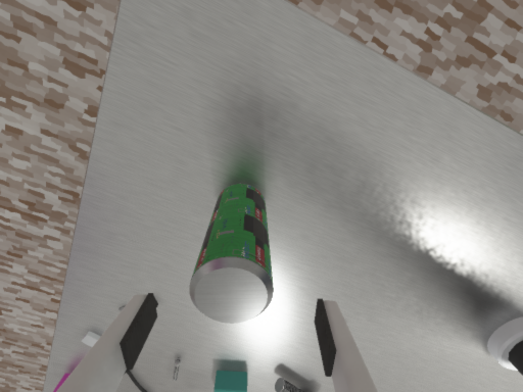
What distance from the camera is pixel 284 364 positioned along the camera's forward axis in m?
0.387

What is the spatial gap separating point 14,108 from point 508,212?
1.521 m

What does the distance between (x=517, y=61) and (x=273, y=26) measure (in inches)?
52.60

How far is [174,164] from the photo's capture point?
0.859ft

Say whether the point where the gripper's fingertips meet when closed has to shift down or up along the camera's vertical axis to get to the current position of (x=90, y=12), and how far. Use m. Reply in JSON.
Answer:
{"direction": "up", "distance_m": 0.703}

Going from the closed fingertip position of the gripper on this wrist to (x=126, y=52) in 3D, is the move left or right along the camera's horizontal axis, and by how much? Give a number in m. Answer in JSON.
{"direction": "left", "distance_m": 0.105}

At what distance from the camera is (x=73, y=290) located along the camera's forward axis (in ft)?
1.056

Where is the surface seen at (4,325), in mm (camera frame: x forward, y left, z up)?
(1495, 1504, -759)

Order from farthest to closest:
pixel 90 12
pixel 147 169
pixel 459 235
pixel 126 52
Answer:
pixel 90 12 > pixel 459 235 > pixel 147 169 > pixel 126 52

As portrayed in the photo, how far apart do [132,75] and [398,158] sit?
0.268 metres

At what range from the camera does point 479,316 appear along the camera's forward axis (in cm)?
35.8

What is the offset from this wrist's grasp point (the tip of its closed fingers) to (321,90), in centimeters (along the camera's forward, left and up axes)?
(13.2, -6.6, 14.3)

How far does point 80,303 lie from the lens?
0.331 m

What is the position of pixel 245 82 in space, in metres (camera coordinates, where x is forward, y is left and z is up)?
(0.233, 0.015, 0.104)

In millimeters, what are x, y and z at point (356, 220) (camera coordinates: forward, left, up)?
(293, -108, -29)

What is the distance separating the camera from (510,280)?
0.333 meters

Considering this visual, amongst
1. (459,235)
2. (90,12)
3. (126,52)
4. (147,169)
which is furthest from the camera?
(90,12)

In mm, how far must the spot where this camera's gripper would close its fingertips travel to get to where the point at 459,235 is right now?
316

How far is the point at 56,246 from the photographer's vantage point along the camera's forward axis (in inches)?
50.89

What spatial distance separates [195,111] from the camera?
0.242m

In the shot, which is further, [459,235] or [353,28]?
[353,28]

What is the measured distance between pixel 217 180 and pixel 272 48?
0.134 m

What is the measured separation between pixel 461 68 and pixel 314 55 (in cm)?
115.2

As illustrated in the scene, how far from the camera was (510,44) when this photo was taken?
3.244 feet

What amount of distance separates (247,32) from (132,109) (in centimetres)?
12.5

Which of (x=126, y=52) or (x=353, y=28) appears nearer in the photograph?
(x=126, y=52)

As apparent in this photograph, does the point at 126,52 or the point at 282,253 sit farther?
the point at 282,253
